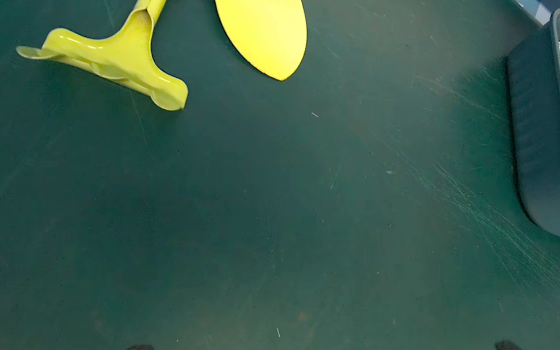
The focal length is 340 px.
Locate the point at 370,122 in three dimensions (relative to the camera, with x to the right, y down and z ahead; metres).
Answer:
(0.075, -0.040, 0.263)

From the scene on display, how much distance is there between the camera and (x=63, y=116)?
18.9cm

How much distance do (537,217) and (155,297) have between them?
0.332m

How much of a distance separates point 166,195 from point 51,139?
5.9 cm

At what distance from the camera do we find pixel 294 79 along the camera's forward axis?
9.64 inches

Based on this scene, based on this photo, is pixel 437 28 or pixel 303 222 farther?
pixel 437 28

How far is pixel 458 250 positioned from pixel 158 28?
10.60 inches

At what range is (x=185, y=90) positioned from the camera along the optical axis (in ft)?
0.677

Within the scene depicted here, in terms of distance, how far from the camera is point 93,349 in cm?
17.4

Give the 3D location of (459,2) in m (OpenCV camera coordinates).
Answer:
(0.207, -0.185, 0.351)

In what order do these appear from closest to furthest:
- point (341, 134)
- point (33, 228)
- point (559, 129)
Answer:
point (33, 228) < point (341, 134) < point (559, 129)

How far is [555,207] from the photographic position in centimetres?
28.0

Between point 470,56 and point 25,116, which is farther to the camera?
point 470,56

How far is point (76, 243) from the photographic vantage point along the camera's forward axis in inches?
7.09

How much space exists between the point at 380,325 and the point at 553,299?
20.7cm

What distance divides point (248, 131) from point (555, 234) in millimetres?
323

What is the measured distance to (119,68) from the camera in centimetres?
19.4

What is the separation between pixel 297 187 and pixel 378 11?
183 millimetres

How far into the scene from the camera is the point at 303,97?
0.802ft

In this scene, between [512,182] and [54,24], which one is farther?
[512,182]

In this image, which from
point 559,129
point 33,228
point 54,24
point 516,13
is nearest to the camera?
point 33,228

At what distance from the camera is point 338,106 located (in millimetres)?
255

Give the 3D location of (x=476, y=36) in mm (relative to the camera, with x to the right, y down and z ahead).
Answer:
(225, -147, 349)
